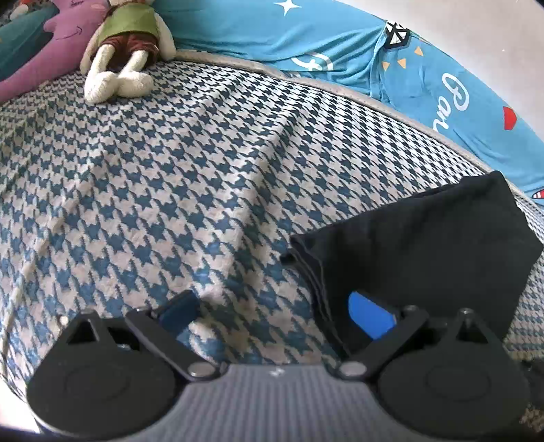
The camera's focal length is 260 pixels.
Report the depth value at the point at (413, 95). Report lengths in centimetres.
38.8
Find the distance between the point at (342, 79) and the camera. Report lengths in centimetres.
39.9
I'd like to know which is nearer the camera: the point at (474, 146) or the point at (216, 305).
point at (216, 305)
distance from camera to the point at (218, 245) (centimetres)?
17.4
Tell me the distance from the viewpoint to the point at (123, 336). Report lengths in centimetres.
7.6
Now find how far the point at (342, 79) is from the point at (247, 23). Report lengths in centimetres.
20.3
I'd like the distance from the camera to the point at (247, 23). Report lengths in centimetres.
36.3
